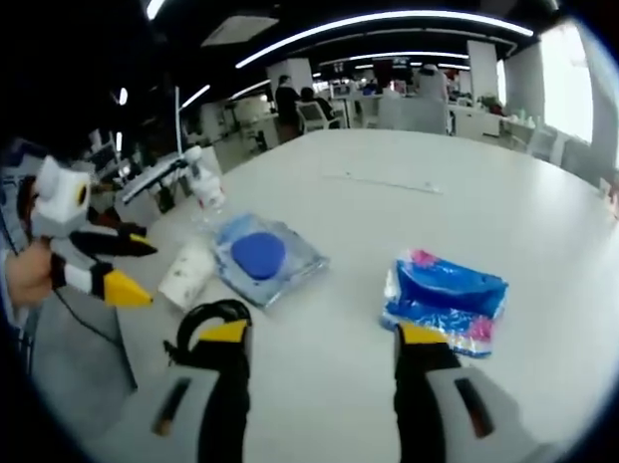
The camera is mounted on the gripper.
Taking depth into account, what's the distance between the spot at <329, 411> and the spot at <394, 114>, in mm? 1411
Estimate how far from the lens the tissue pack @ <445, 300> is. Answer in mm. 170
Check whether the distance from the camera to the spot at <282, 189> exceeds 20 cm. Yes.
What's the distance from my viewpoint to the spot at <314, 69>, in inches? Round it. 190
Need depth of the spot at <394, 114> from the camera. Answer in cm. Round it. 109
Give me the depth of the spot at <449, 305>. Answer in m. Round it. 0.17
